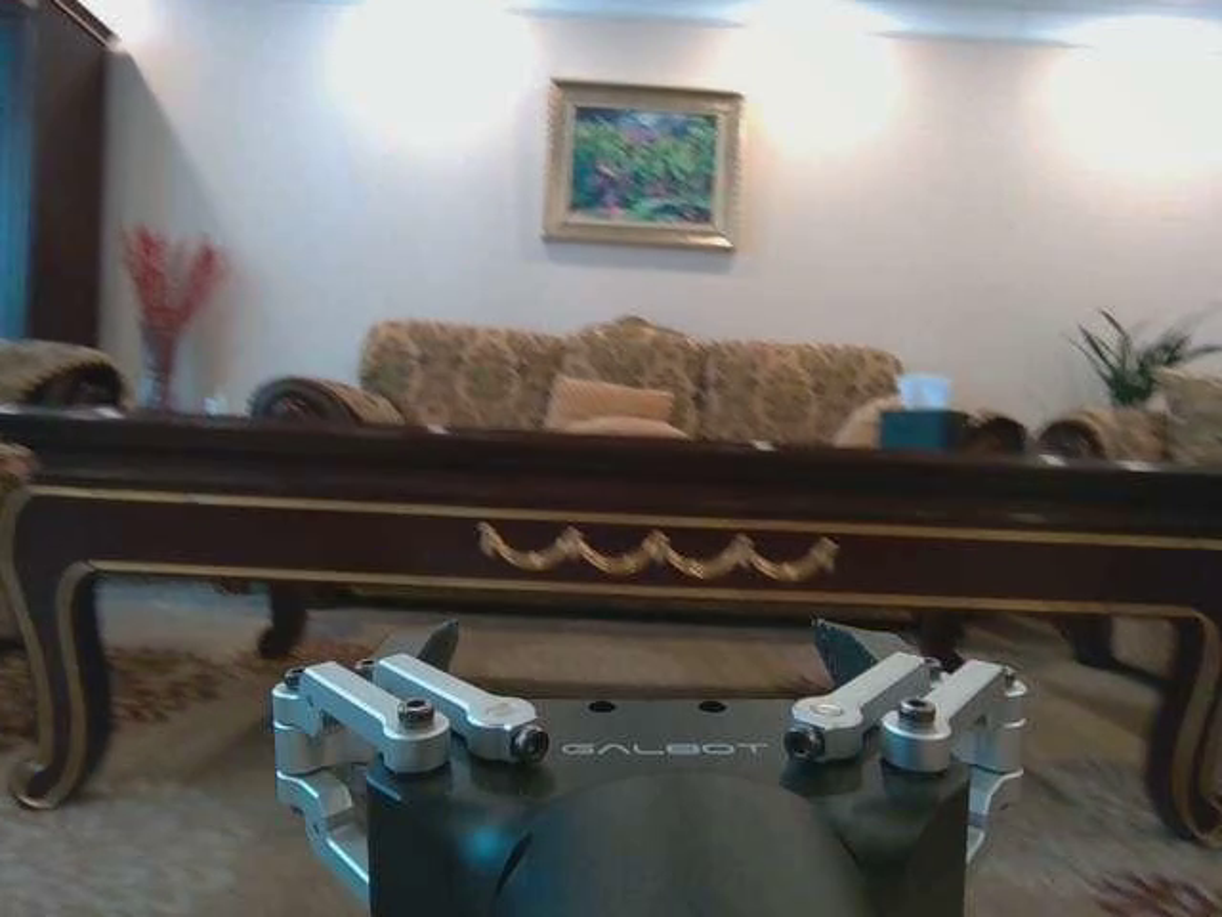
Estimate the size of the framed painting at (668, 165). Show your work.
True size ~ 78.2 cm
Edge pixels: (551, 159), (740, 170)
Size in pixels = sqrt((740 - 551)**2 + (170 - 159)**2) = 189 px
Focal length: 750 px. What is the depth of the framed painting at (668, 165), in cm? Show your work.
Depth = focal length * true size / size in pixels = 750 * 78.2 / 189 = 310.3 cm
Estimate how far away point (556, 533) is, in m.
0.961
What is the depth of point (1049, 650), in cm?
205.0
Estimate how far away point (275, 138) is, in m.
3.059
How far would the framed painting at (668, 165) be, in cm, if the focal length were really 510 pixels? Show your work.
Depth = focal length * true size / size in pixels = 510 * 78.2 / 189 = 211.0 cm
